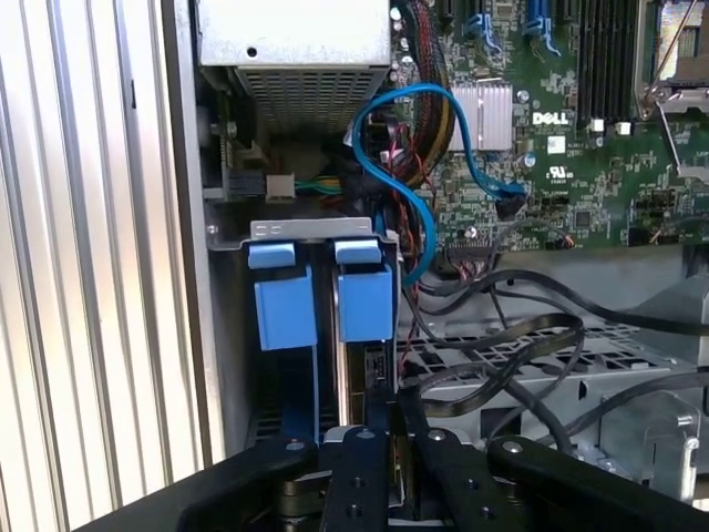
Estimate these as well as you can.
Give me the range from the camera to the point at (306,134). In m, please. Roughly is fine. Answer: 0.27 m
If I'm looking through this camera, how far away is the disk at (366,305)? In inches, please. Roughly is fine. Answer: 6 in
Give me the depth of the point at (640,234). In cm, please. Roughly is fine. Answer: 32 cm
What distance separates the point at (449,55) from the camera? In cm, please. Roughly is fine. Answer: 29 cm
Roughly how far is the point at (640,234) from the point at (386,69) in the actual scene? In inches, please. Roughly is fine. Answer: 10 in
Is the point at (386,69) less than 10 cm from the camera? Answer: nope
